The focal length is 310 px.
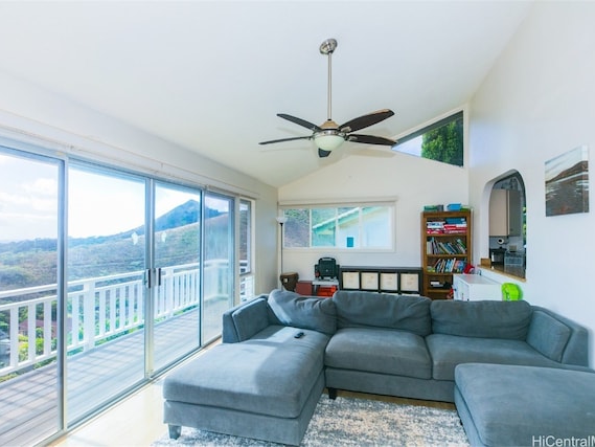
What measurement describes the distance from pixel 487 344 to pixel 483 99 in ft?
11.6

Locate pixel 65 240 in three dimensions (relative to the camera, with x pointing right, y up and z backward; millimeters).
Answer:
(-1669, -121, -2164)

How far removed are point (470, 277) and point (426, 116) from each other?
2.80 meters

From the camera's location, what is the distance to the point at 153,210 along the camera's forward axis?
3020 millimetres

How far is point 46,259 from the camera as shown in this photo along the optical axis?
6.87 ft

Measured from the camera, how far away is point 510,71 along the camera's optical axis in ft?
11.7

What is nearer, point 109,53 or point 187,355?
point 109,53

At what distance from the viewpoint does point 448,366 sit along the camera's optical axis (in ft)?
7.90

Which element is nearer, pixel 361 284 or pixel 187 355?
pixel 187 355

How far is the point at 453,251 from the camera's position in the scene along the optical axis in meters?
5.41

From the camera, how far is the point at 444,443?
2.10m

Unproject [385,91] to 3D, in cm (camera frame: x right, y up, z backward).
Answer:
(105, 159, -382)

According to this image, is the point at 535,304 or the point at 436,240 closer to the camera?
the point at 535,304

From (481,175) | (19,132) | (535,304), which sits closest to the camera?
(19,132)

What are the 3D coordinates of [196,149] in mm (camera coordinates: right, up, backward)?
(-1171, 852, -3533)

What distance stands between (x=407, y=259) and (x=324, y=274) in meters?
1.57

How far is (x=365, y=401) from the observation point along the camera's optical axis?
8.58ft

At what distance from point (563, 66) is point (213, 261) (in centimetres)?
406

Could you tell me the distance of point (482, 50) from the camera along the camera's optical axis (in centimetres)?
363

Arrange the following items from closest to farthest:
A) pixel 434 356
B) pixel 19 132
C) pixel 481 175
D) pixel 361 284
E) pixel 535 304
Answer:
pixel 19 132 < pixel 434 356 < pixel 535 304 < pixel 481 175 < pixel 361 284

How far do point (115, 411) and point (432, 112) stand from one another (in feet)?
18.9

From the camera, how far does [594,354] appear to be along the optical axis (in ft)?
7.20

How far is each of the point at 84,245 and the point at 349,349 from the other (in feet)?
7.71
